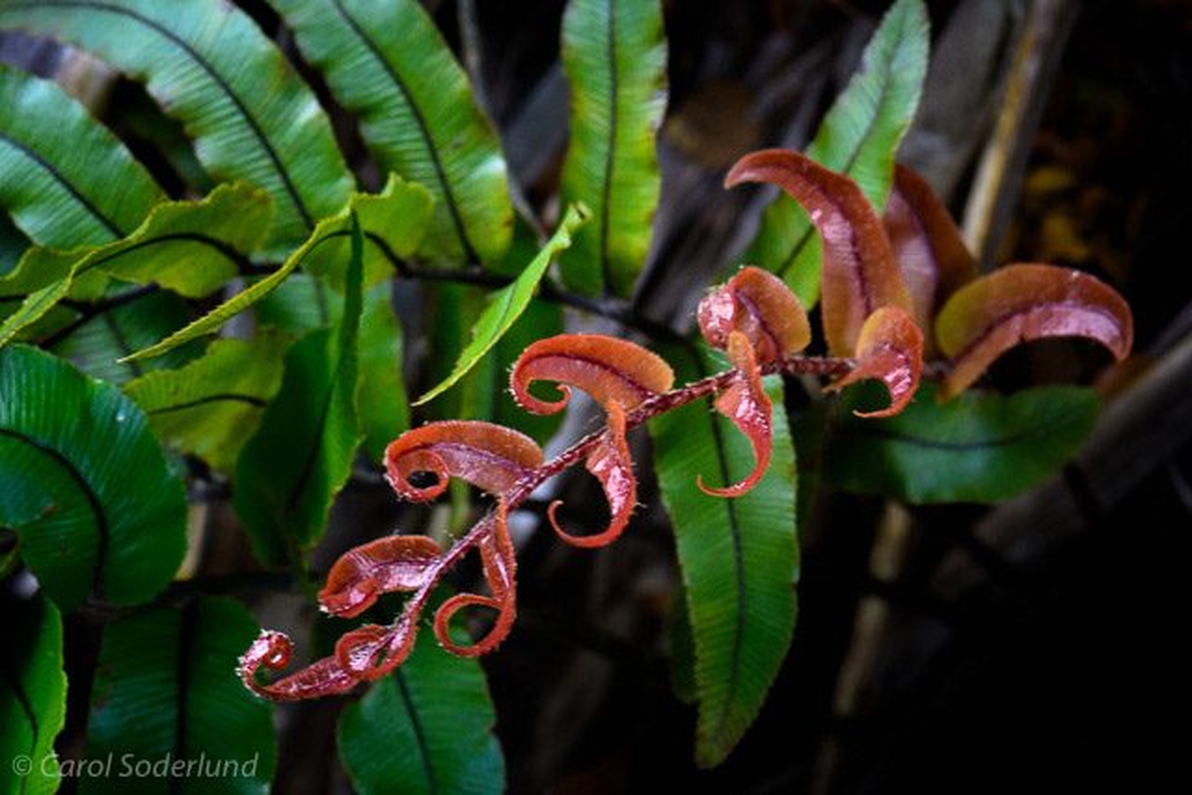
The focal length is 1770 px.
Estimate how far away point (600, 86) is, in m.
0.349
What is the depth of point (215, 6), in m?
0.343
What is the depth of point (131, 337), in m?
0.346
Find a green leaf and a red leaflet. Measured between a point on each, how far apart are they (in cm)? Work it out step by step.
Green leaf: at (729, 557), depth ≈ 33.8 cm
Red leaflet: at (840, 237), depth ≈ 33.0 cm
Offset in the image plane ≈ 6.4 cm
Depth offset = 33.8 − 33.0 = 0.8 cm
Total distance = √(offset in the image plane² + depth offset²) = √(6.4² + 0.8²) = 6.4 cm
